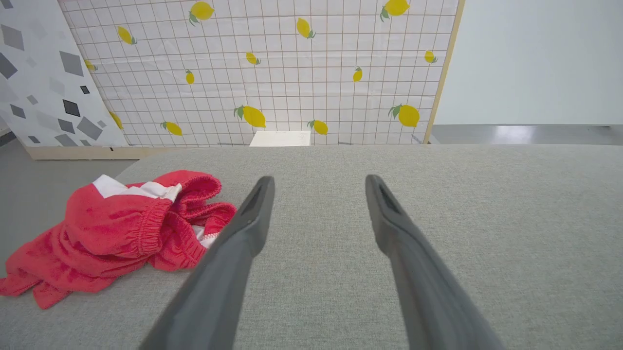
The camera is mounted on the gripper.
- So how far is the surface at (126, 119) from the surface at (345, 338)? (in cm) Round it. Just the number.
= 114
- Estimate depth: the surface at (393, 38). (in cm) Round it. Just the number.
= 75
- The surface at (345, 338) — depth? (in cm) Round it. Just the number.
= 18
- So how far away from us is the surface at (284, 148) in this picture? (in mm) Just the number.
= 434
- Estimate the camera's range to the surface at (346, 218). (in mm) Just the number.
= 276
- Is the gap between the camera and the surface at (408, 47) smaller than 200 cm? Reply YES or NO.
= YES
